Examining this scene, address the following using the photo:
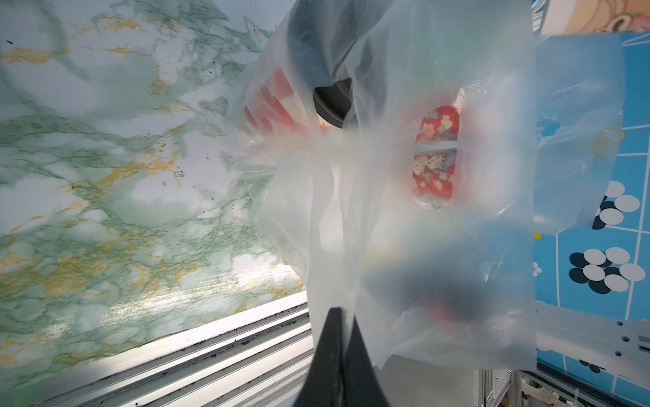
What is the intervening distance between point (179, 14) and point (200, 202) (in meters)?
0.18

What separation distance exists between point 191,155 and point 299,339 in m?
0.28

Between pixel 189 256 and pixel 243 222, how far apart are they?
2.55 inches

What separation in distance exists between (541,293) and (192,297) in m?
0.84

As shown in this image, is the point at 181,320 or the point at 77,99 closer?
the point at 77,99

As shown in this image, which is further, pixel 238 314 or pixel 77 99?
pixel 238 314

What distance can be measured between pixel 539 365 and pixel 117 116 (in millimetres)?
1015

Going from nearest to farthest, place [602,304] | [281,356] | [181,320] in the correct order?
[181,320], [281,356], [602,304]

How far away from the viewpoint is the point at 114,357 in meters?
0.22

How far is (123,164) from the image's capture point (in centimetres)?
21.3

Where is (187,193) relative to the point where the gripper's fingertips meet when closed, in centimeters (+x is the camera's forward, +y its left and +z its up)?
(14.9, 16.0, 4.9)

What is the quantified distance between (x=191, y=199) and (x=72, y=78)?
5.12 inches

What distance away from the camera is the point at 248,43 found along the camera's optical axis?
0.907 ft

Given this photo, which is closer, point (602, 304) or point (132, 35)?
point (132, 35)

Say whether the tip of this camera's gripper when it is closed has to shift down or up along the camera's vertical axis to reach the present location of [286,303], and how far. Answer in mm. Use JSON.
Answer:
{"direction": "down", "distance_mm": 98}

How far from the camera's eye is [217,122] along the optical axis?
260mm

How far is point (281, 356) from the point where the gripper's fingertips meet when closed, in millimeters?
293

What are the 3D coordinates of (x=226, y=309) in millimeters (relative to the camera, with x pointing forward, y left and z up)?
(274, 132, -134)

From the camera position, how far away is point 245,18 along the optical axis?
27.4cm

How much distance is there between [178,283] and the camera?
24.3cm

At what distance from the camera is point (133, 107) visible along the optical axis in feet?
0.71

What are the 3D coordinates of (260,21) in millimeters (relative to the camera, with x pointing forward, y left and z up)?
(285, 94, 199)

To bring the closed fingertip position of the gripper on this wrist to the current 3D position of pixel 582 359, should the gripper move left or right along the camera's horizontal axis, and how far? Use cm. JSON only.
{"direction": "right", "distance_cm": 30.9}

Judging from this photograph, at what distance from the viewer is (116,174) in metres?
0.21

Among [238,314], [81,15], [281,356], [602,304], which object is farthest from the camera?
[602,304]

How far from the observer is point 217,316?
0.880ft

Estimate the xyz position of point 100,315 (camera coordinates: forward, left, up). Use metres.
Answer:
(0.208, 0.215, -0.106)
